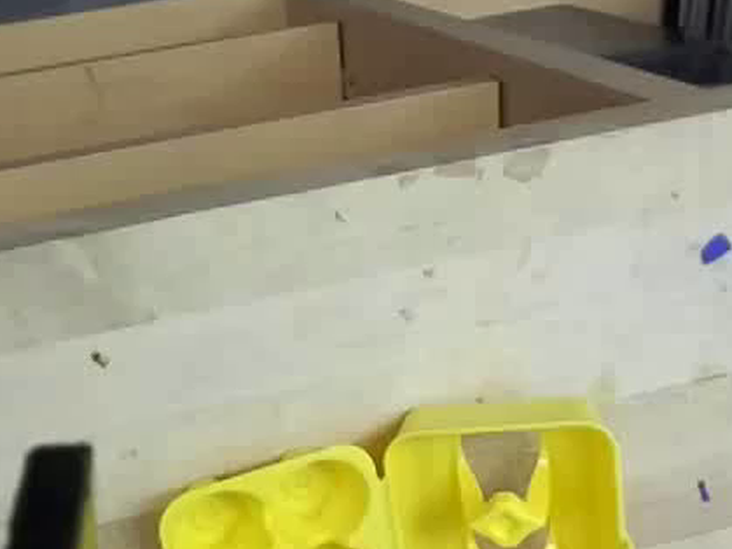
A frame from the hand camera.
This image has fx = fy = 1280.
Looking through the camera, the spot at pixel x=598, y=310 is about 63.3cm away.
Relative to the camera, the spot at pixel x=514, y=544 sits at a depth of 58.4cm.
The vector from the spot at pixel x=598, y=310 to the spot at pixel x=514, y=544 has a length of 12.3cm.
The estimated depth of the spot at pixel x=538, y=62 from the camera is 71.7cm.
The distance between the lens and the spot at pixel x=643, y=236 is 62.9cm.
